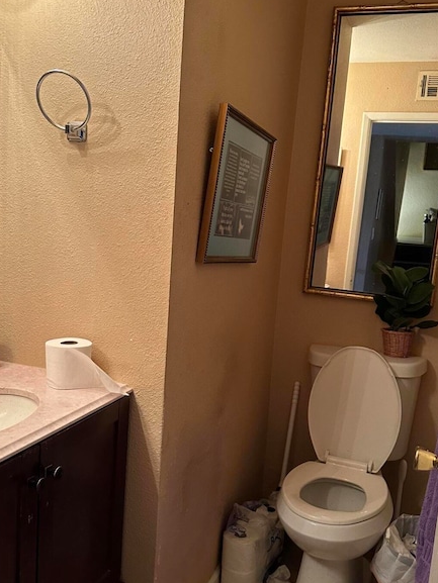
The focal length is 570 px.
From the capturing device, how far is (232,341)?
6.86 feet

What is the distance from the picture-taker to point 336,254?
2537mm

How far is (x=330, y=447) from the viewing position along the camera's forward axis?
2.36 m

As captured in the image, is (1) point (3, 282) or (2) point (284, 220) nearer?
(1) point (3, 282)

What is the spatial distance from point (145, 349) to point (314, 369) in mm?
1121

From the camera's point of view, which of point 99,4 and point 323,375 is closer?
point 99,4

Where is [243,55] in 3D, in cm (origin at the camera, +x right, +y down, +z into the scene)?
(8, -76, 187)

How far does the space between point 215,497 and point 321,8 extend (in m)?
2.05

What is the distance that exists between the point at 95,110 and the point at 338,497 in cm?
169

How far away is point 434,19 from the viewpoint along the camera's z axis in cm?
235

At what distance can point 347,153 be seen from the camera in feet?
8.13

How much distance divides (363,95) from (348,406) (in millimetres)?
1298

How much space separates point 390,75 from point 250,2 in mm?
805

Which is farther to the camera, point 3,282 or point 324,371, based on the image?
point 324,371

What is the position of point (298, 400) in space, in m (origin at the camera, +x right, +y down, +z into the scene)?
(0.37, 0.50, 2.63)

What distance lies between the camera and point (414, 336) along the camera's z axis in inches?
95.6

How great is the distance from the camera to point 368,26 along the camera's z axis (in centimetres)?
243

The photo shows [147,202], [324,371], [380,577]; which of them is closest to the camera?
[147,202]

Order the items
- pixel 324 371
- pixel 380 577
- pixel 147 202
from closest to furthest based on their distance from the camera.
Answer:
pixel 147 202 → pixel 380 577 → pixel 324 371

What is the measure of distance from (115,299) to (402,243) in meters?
1.35

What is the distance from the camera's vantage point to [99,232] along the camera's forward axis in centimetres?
161

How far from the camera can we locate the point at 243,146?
1.86 meters

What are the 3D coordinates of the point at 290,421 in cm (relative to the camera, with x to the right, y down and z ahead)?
(32, 58, 254)
